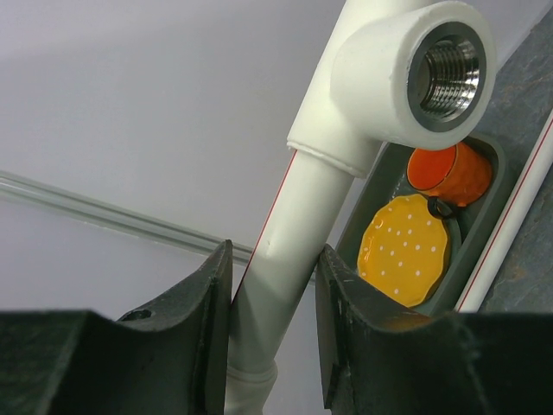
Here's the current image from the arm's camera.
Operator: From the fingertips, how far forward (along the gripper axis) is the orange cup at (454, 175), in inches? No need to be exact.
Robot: 9 inches
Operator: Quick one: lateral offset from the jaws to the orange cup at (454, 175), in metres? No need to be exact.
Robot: 0.23 metres to the right
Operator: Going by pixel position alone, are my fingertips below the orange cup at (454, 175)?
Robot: Yes
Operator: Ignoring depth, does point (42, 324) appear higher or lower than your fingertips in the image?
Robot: Lower
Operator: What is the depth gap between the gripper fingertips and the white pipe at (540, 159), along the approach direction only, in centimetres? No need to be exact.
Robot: 23 centimetres
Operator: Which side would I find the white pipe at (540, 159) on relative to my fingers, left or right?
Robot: Right
